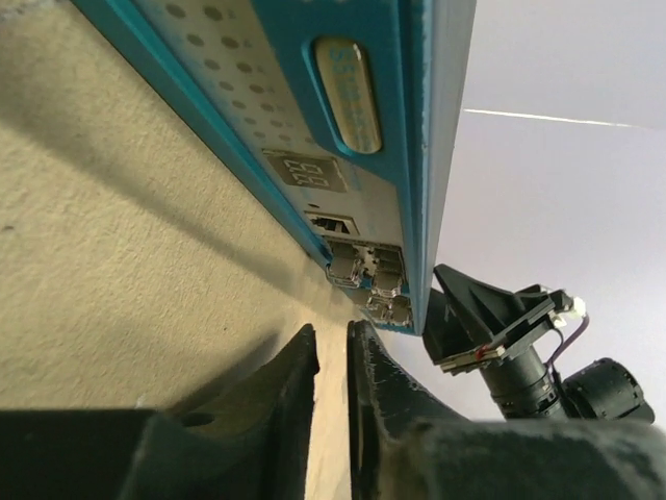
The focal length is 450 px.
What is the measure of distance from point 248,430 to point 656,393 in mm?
696

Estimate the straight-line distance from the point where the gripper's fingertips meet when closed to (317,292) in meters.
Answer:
0.05

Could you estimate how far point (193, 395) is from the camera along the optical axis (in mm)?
101

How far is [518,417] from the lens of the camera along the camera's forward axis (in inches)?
15.74

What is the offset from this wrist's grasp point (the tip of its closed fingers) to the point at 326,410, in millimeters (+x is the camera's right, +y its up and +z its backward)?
(-5, -65, -103)

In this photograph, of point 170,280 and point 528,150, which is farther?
point 528,150

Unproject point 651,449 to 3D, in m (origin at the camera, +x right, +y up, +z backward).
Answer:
(0.024, -0.015, -0.032)

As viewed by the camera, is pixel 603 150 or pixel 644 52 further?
pixel 603 150

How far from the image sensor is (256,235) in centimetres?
12.1

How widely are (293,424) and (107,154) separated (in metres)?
0.05

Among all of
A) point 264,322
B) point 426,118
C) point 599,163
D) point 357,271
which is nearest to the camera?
point 426,118

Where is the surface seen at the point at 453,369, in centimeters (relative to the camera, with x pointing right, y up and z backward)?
(11.5, -11.4, -42.1)

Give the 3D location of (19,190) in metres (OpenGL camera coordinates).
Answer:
(-0.036, 0.007, -0.054)

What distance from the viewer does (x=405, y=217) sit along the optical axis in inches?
3.86

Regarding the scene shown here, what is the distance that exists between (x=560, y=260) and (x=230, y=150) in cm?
66.9

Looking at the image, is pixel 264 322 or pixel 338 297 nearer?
pixel 264 322

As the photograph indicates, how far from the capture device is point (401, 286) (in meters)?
0.19

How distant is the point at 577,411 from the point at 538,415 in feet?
0.14

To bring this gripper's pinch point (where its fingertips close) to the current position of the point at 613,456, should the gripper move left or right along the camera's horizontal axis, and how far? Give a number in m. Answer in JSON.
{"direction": "right", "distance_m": 0.019}

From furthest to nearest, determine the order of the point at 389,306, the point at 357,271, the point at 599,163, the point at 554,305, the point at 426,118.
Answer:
the point at 599,163, the point at 554,305, the point at 389,306, the point at 357,271, the point at 426,118

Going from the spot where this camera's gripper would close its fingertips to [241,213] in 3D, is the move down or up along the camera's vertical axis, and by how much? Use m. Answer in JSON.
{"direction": "up", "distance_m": 0.034}

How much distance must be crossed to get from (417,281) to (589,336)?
0.57 metres

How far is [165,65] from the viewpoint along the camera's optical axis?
0.07 m

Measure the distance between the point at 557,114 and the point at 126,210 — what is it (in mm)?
763

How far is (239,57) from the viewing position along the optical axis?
0.06 m

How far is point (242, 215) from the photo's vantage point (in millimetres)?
112

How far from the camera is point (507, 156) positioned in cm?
72.2
